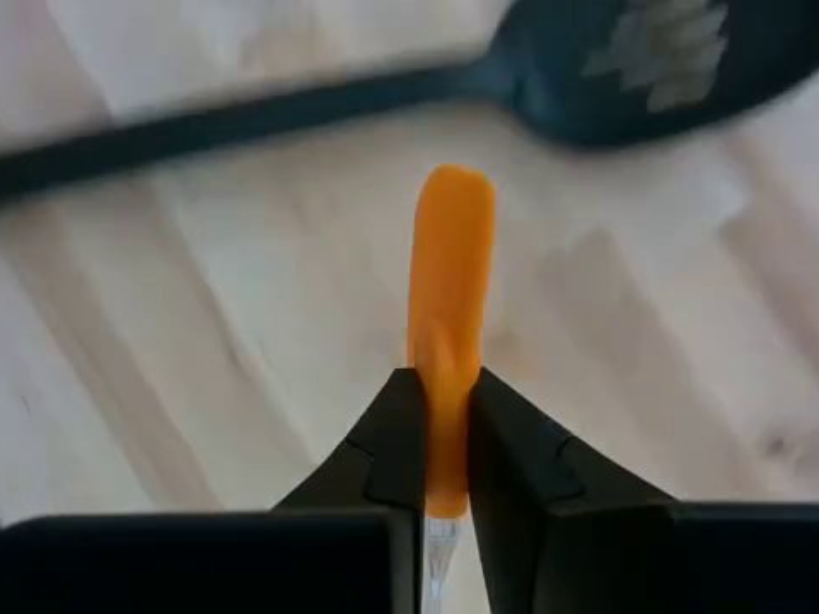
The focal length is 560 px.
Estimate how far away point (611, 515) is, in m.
0.044
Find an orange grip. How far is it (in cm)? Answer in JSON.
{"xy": [456, 210], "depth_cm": 9.3}
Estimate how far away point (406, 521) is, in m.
0.057
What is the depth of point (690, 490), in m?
0.187
